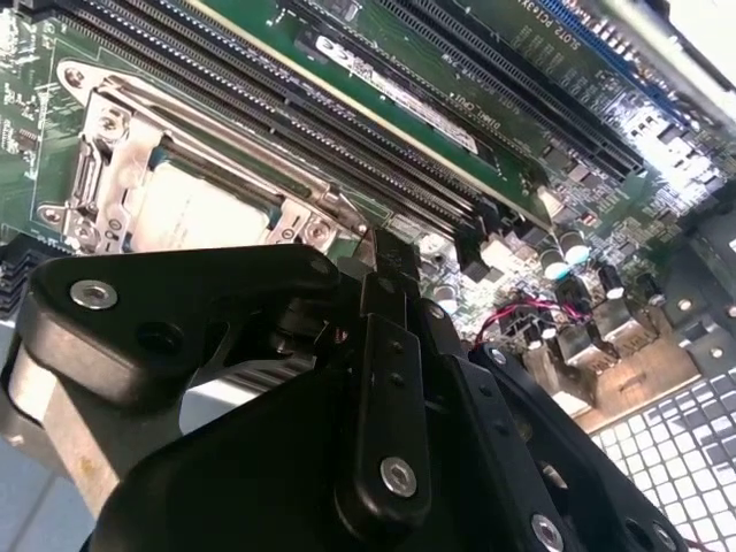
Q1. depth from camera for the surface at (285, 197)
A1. About 147 mm.

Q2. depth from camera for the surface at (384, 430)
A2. About 69 mm.

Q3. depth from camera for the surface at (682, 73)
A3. About 56 mm.

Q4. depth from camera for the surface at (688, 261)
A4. About 159 mm.

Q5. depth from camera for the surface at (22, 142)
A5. About 142 mm.

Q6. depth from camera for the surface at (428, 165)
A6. About 140 mm.

